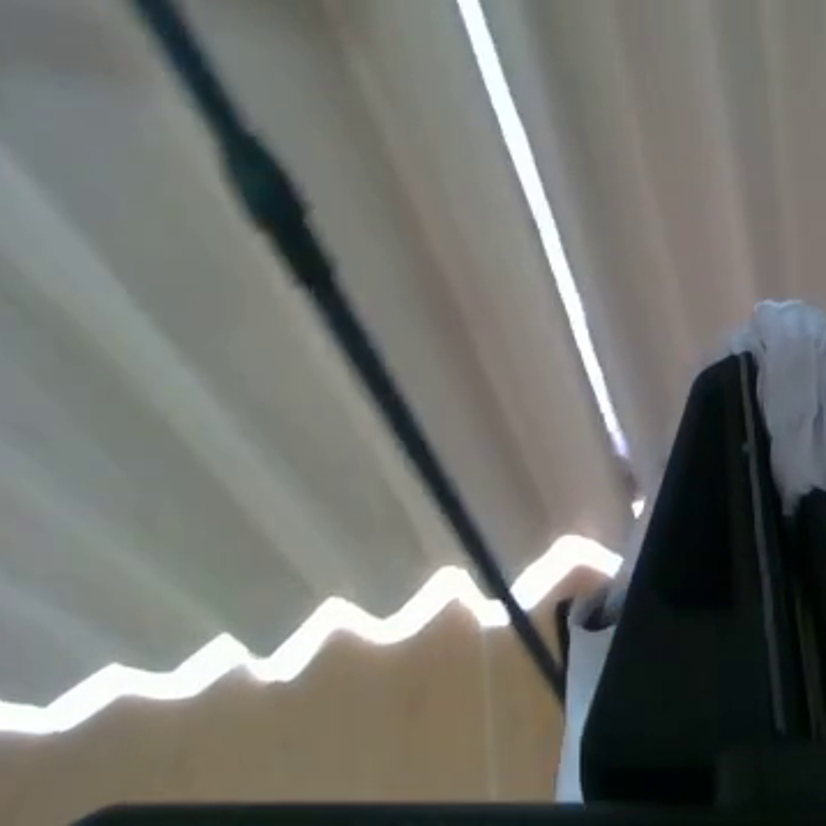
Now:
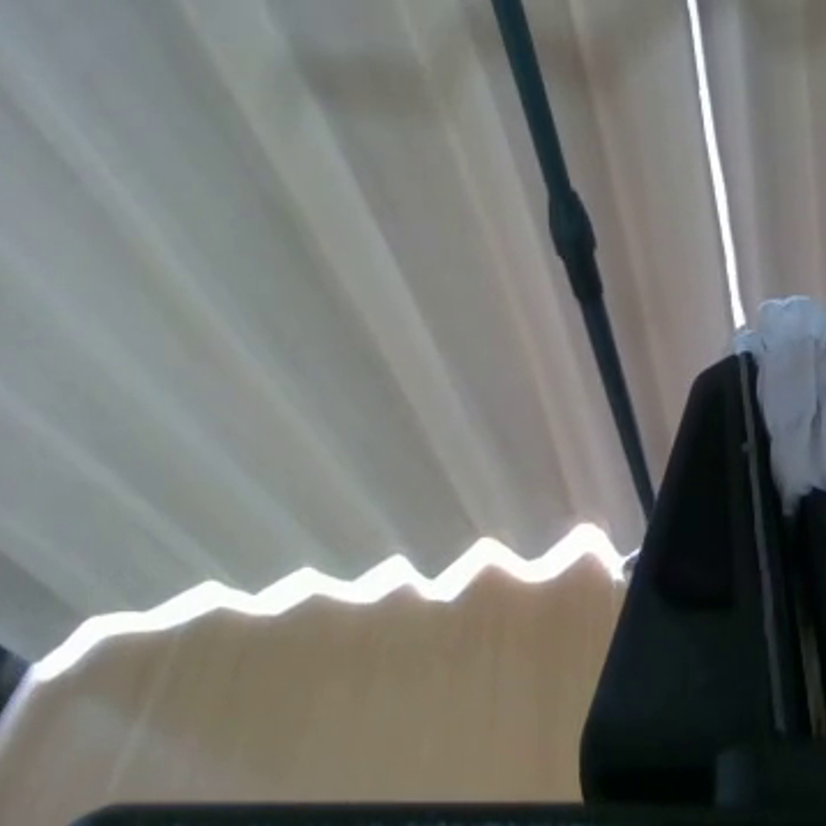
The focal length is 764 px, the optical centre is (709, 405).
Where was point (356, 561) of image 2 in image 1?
[170, 650]
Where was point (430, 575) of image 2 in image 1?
[264, 652]
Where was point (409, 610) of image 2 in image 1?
[241, 697]
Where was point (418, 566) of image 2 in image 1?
[249, 644]
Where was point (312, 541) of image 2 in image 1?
[105, 636]
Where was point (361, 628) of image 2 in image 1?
[182, 727]
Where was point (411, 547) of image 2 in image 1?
[234, 625]
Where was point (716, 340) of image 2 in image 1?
[545, 335]
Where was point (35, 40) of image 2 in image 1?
out of view
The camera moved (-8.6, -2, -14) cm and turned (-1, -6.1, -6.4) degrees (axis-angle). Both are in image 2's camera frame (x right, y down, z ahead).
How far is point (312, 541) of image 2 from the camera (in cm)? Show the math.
Same point in image 1: (105, 636)
Lens distortion: small
Without the rotation = (105, 636) rotated by (1, 6.1, 6.4) degrees = (210, 546)
Shift in x = 210 - 312 = -102 px
Pixels from centre = 210 - 709 = -499 px
Depth = (focal length * move right - pixels from centre * move ahead) / shift = (764 * (-8.6) - (-499) * (-14)) / (-102) = (-6570.4 - 6986) / (-102) = -13556.4 / (-102) = 132.9 cm
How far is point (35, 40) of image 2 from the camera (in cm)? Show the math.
Same point in image 1: out of view, so can't triangulate
Depth: about 72.6 cm
